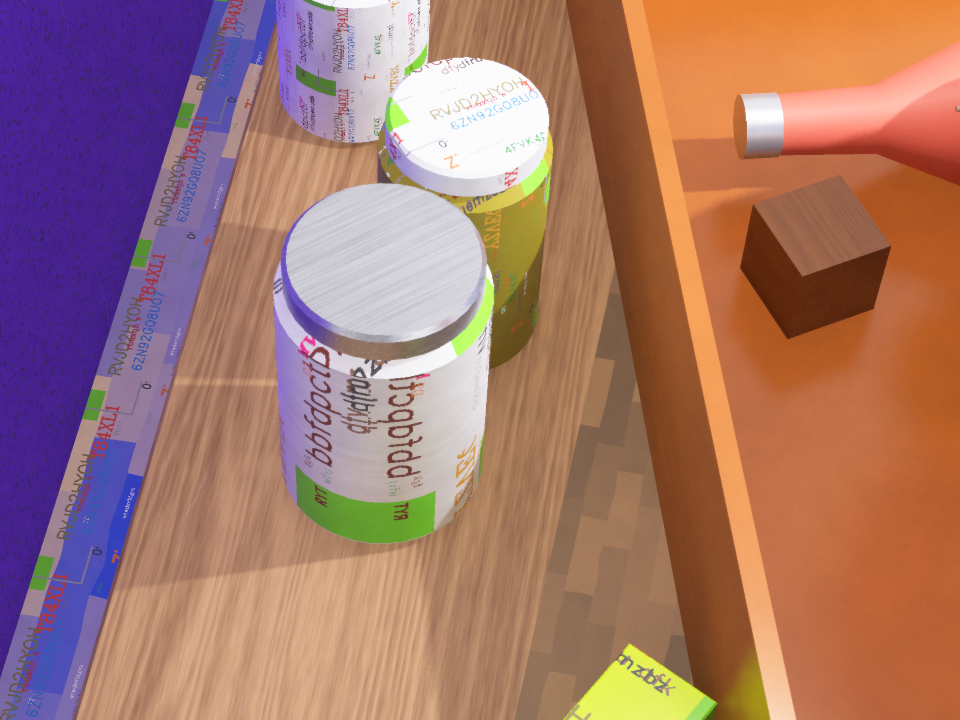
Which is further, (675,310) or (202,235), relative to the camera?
(202,235)

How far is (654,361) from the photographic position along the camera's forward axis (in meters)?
1.000

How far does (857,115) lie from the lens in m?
1.078

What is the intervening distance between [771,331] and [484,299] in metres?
0.201

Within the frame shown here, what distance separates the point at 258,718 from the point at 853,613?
24.9 centimetres

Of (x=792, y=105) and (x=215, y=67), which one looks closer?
(x=792, y=105)

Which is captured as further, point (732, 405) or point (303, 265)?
point (732, 405)

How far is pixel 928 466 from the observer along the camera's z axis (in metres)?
1.024

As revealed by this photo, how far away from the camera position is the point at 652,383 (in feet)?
3.308

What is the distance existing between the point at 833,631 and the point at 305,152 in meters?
0.347

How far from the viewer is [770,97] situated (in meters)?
1.081

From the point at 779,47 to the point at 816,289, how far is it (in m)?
0.183

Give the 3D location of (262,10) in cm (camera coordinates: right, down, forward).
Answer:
(-19.4, -31.1, 209.4)

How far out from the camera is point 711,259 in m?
1.089

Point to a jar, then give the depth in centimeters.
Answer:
(382, 361), 89.1 centimeters

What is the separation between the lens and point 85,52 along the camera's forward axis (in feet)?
5.456

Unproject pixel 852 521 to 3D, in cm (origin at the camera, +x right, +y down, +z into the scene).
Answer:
(15.9, 6.9, 100.5)

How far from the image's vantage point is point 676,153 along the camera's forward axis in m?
1.128
